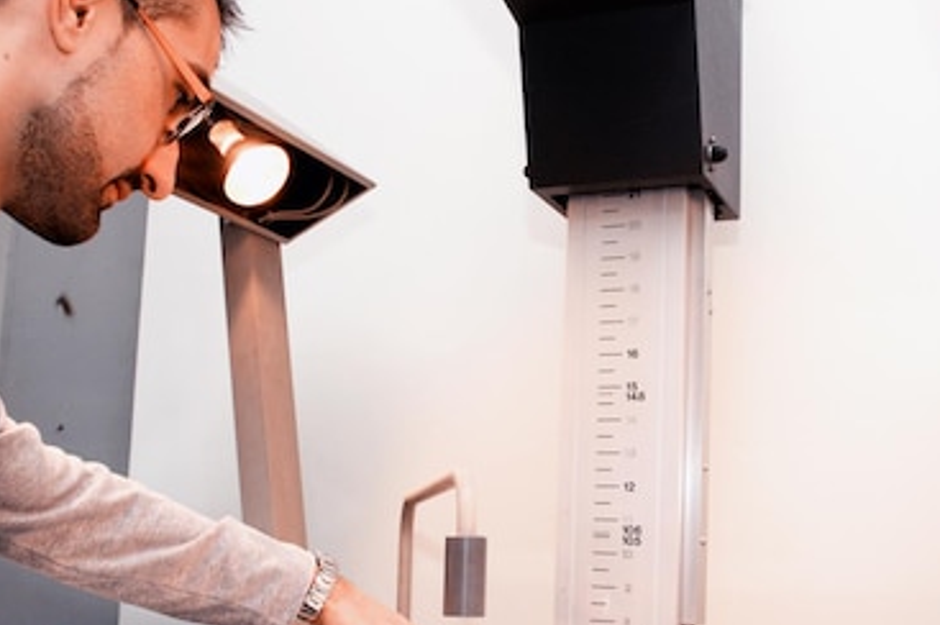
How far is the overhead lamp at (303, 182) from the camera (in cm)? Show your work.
Edge pixels: (216, 94), (373, 189)
Physical size ≈ 23.4 cm
Size in the image = √((373 - 216)² + (189 - 94)²) = 184 px
Focal length ≈ 1120 px
Depth = focal length × physical size / size in the image = 1120 × 23.4 / 184 = 142.4 cm
